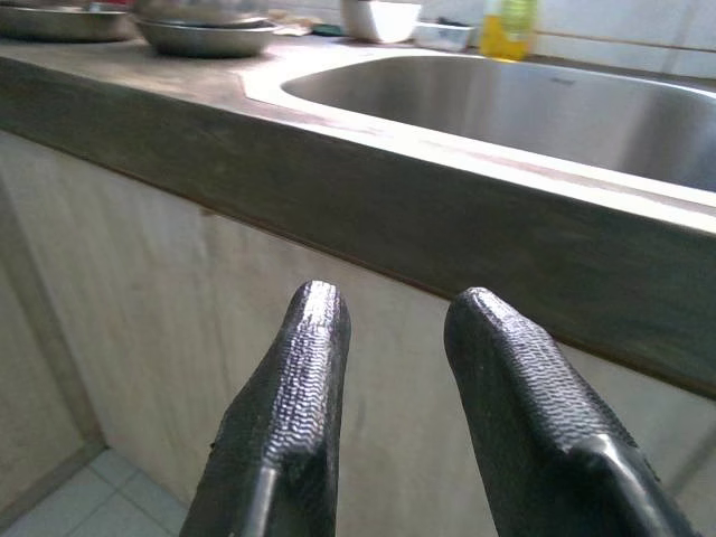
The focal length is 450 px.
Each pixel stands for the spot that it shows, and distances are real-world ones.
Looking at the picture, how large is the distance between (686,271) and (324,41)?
0.624 m

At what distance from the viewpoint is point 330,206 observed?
0.947 feet

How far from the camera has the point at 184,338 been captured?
528 mm

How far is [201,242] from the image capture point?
414 millimetres

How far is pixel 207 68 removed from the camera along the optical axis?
42.6cm

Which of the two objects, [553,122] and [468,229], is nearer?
[468,229]

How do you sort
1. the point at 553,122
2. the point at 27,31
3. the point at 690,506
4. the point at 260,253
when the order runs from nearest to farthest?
the point at 690,506, the point at 260,253, the point at 27,31, the point at 553,122

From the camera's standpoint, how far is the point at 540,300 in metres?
0.240

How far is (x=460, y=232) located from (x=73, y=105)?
0.352m

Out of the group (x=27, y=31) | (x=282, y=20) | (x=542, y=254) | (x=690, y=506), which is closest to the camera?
(x=542, y=254)

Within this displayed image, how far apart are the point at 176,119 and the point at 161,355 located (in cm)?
36.6

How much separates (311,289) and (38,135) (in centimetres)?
47.8

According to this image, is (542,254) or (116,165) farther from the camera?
(116,165)

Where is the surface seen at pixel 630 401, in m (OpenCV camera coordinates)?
(0.157, 0.080, 0.261)

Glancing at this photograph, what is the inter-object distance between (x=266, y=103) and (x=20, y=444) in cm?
82.8

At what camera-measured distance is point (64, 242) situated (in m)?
0.586

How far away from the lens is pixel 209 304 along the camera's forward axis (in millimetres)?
460

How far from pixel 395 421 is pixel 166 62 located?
15.92 inches

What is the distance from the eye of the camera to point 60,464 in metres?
0.871

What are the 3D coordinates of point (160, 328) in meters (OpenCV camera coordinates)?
(-0.240, 0.080, 0.551)

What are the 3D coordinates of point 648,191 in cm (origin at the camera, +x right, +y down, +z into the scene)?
(14.1, -3.4, 22.0)

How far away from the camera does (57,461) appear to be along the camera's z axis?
86.2 centimetres

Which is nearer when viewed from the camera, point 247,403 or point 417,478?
point 247,403
